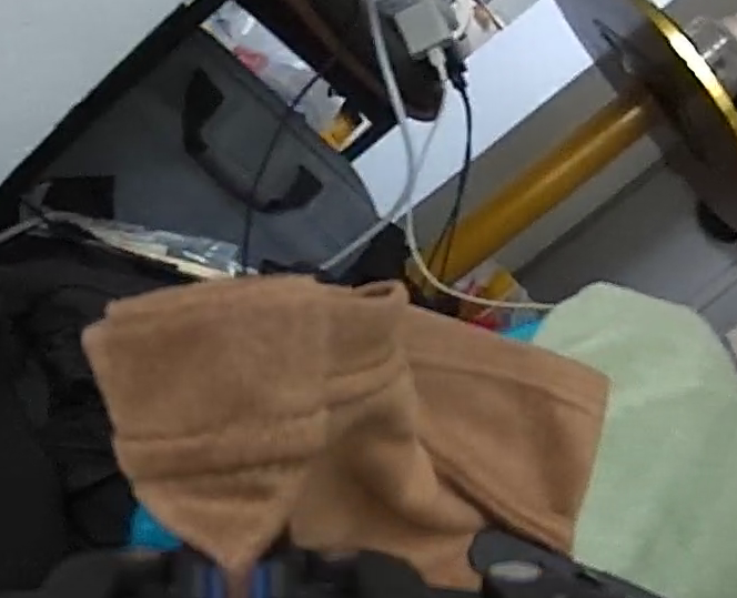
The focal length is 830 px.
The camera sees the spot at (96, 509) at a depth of 45 centimeters.
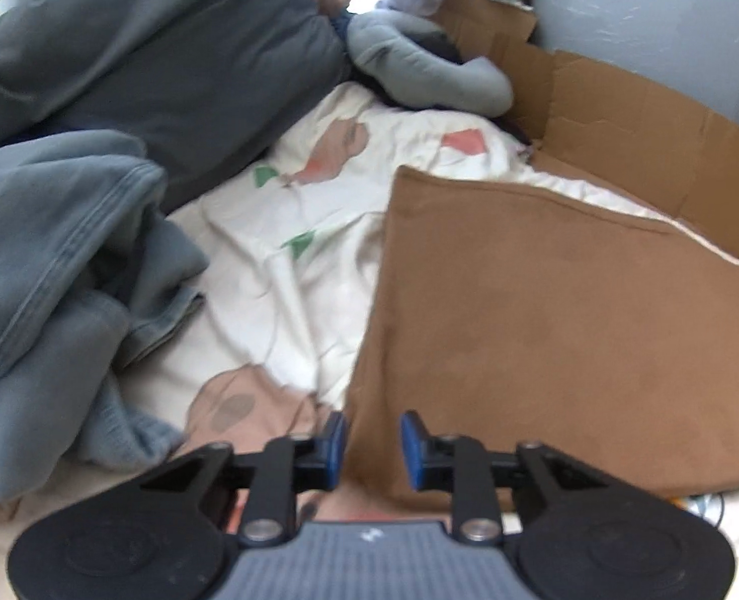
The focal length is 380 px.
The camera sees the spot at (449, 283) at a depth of 29 centimeters.
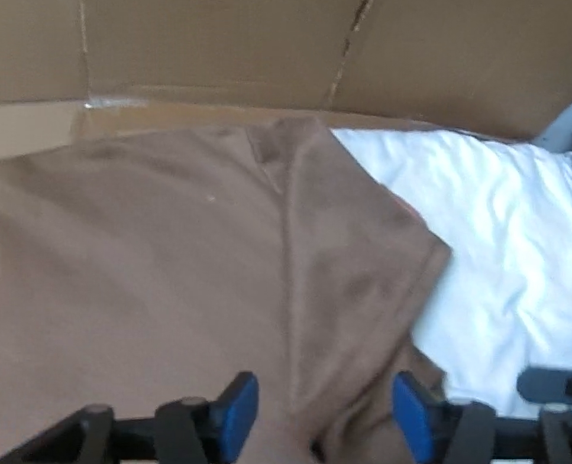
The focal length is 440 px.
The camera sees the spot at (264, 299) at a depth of 25 centimeters.
